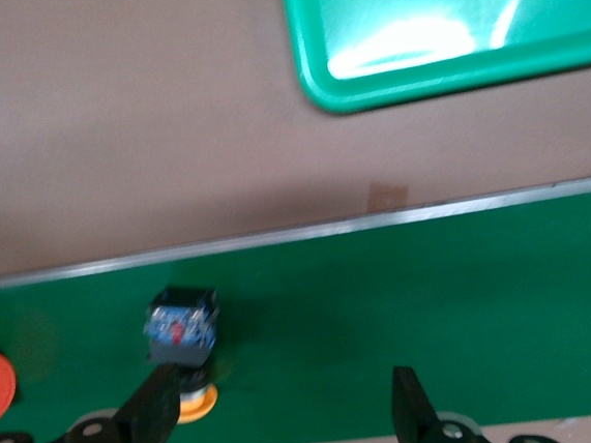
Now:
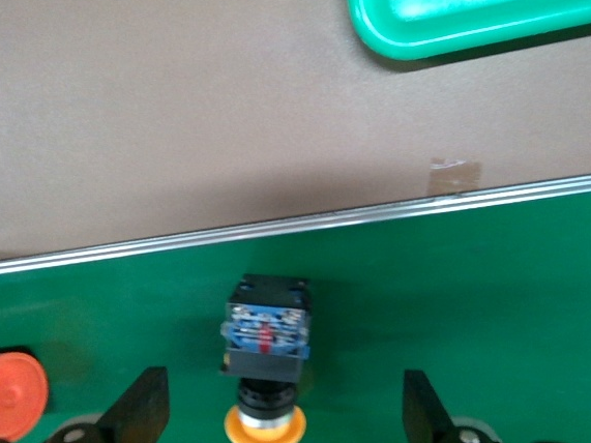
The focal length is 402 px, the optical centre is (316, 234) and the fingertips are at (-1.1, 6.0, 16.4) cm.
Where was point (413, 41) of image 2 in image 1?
[347, 96]
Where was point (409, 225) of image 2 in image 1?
[343, 237]
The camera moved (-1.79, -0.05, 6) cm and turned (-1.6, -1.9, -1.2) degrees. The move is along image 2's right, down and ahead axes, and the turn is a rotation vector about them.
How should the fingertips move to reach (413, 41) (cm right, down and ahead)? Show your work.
In image 1: (347, 96)
Lens distortion: small
Without the rotation = (347, 96) rotated by (1.6, 1.9, 1.2) degrees = (364, 84)
Parallax in x = 364 - 413 = -49 px
Pixels from centre = 364 - 316 = 48 px
Depth = (focal length * move right - pixels from centre * move ahead) / parallax = (402 * (-1.79) - 48 * 6) / (-49) = (-719.58 - 288) / (-49) = -1007.58 / (-49) = 20.6 cm
Right of the camera = (x - centre x) * depth / focal length = (413 - 316) * 20.6 / 402 = 5.0 cm
Down from the camera = (y - centre y) * depth / focal length = (41 - 234) * 20.6 / 402 = -9.9 cm
Offset = (right, down, depth) - fingertips = (5.0, -9.9, 20.6) - (-1.1, 6.0, 16.4) = (6.1, -15.9, 4.2) cm
Between the fingers? no
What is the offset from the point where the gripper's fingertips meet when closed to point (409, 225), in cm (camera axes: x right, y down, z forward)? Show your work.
In image 1: (343, 237)
Lens distortion: small
Without the rotation = (343, 237) rotated by (1.6, 1.9, 1.2) degrees = (356, 226)
Parallax in x = 356 - 409 = -53 px
Pixels from centre = 356 - 316 = 40 px
Depth = (focal length * move right - pixels from centre * move ahead) / parallax = (402 * (-1.79) - 40 * 6) / (-53) = (-719.58 - 240) / (-53) = -959.58 / (-53) = 18.1 cm
Right of the camera = (x - centre x) * depth / focal length = (409 - 316) * 18.1 / 402 = 4.2 cm
Down from the camera = (y - centre y) * depth / focal length = (225 - 234) * 18.1 / 402 = -0.4 cm
Offset = (right, down, depth) - fingertips = (4.2, -0.4, 18.1) - (-1.1, 6.0, 16.4) = (5.3, -6.4, 1.7) cm
Between the fingers? no
